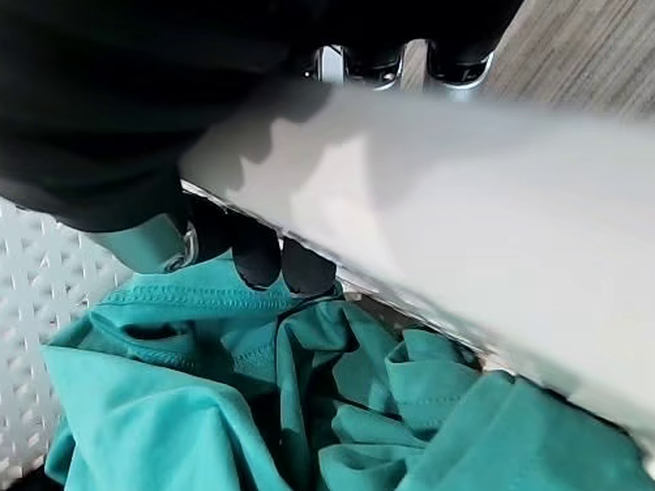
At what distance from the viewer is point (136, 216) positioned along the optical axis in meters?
0.08

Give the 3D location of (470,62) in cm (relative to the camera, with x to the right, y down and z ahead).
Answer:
(3.2, -4.1, 9.5)

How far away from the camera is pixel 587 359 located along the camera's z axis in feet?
0.19

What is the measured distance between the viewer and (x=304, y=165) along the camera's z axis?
7.1 cm

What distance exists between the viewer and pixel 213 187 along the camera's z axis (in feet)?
0.28

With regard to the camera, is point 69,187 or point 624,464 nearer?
point 69,187

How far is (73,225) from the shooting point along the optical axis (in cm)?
7.7

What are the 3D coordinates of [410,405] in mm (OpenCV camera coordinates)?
(28, 54, 136)

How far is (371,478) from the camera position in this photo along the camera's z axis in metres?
0.12

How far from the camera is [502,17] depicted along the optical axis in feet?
0.28

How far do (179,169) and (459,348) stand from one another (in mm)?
108

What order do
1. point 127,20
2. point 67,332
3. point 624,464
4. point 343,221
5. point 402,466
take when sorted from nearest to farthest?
point 127,20, point 343,221, point 624,464, point 402,466, point 67,332

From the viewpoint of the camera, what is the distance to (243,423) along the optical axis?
0.436 ft

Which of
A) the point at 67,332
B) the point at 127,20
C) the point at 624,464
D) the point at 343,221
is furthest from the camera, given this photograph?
the point at 67,332

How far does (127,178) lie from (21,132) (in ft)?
0.05

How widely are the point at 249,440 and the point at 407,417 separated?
52 millimetres

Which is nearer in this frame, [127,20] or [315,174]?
[127,20]

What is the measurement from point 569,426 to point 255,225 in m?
0.10

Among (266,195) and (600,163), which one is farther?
(266,195)

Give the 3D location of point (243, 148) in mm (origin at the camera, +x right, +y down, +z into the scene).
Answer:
(-16, -18, 78)

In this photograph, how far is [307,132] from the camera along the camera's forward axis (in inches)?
2.78
